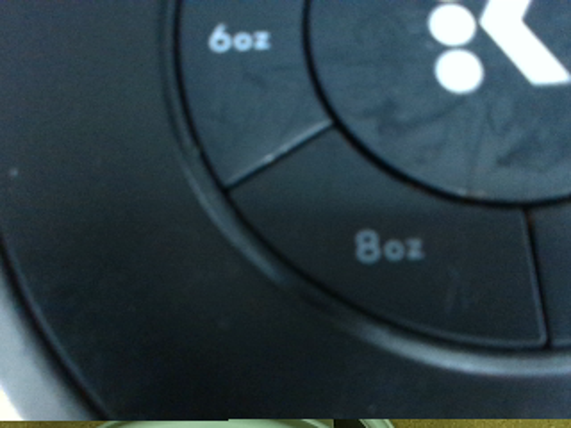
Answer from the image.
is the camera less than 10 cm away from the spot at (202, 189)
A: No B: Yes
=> B
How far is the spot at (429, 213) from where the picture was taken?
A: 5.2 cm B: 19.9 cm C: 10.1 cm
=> A
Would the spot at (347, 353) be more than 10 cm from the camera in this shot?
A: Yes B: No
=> B
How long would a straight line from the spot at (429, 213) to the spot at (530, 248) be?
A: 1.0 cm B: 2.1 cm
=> A
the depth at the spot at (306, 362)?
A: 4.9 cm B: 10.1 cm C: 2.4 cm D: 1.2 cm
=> A
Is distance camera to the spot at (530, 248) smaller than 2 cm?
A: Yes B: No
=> B
